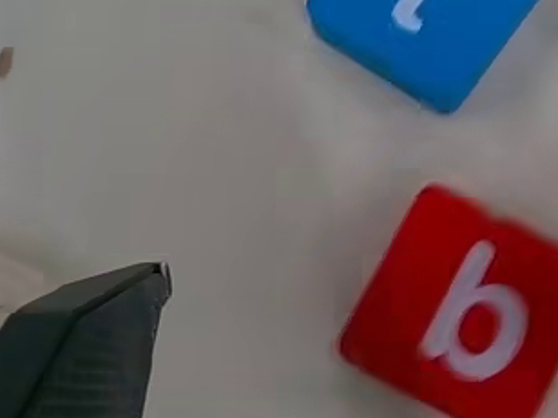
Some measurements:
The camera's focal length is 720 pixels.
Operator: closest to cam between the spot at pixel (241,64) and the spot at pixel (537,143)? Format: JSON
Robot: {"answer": "spot at pixel (537,143)"}
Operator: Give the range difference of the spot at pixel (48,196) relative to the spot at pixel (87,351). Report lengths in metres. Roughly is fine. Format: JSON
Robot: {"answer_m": 0.07}
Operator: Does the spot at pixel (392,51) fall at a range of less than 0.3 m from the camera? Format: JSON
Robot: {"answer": true}
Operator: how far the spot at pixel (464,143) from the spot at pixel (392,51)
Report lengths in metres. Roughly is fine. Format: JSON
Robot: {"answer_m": 0.02}
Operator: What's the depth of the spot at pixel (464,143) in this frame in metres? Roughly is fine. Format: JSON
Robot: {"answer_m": 0.13}
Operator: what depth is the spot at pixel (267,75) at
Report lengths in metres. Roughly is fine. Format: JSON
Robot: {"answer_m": 0.14}
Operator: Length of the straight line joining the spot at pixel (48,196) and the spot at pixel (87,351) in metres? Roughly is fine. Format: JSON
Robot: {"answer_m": 0.07}
